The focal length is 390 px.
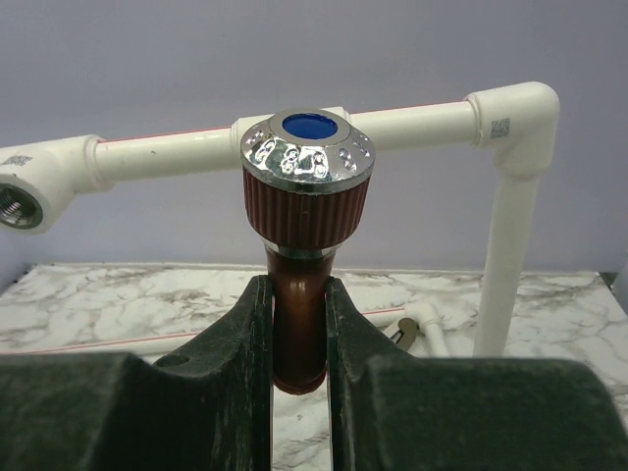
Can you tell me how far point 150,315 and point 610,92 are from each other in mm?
763

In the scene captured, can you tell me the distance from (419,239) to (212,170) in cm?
50.5

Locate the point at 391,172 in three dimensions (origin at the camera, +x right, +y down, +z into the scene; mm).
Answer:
(115, -103, 599)

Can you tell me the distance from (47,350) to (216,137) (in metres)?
0.601

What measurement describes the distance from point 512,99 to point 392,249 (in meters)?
0.490

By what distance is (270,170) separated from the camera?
10.1 centimetres

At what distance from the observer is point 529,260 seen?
25.81 inches

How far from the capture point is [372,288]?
0.663 metres

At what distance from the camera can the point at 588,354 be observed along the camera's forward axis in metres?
0.512

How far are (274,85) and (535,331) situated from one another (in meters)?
0.518

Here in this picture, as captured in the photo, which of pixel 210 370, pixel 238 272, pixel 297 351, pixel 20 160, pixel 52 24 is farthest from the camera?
pixel 238 272

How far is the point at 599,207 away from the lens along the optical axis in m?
0.584

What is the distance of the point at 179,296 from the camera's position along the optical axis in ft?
2.286

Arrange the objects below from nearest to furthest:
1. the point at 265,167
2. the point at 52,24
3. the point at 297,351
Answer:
the point at 265,167
the point at 297,351
the point at 52,24

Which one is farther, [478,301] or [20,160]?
[478,301]

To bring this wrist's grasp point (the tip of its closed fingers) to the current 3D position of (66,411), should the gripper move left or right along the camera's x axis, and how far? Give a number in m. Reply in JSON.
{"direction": "left", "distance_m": 0.016}

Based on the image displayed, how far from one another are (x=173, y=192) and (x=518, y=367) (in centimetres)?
71.7

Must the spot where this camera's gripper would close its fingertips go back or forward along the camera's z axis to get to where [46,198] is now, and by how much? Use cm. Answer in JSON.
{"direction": "forward", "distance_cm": 4.4}

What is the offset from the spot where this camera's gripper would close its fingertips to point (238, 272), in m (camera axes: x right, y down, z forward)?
(-0.144, 0.046, 0.592)

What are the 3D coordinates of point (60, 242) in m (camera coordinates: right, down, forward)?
(-0.548, 0.010, 0.813)

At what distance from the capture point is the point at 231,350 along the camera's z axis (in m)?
0.082

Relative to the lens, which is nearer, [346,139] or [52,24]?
[346,139]

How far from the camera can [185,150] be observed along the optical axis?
209 millimetres

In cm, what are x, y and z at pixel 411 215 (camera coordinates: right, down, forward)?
(15.7, -3.8, 63.7)

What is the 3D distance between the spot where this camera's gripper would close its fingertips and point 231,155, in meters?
0.100

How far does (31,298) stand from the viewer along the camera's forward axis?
2.414 feet
